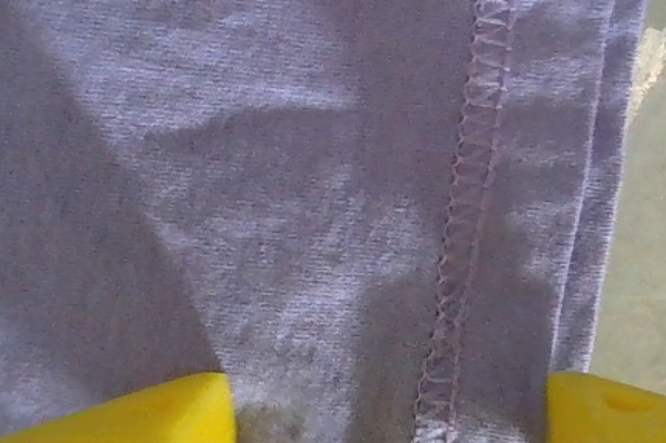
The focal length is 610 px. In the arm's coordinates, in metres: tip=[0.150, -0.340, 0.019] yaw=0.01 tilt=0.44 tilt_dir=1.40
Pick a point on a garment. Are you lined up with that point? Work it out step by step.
Garment: at (197, 85)
Spot straight below the gripper: (387, 405)
Gap right in the image ≈ -0.028 m
Gap up in the image ≈ 0.049 m
Image right, in the arm's axes = (cos(yaw), sin(yaw)) = (cos(0.01), sin(0.01)) = (1.000, 0.010)
Image up, in the arm's axes = (-sin(yaw), cos(yaw)) = (-0.010, 1.000)
Move = gap right · image right + gap up · image up = -0.028 · (1.000, 0.010) + 0.049 · (-0.010, 1.000) = (-0.028, 0.049) m
Target = tip + move = (0.150, -0.340) + (-0.028, 0.049) = (0.122, -0.291) m
Distance to move = √((-0.028)² + 0.049²) = 0.056 m
Lined up (within 0.02 m)? 0.056 ≥ 0.02, so no
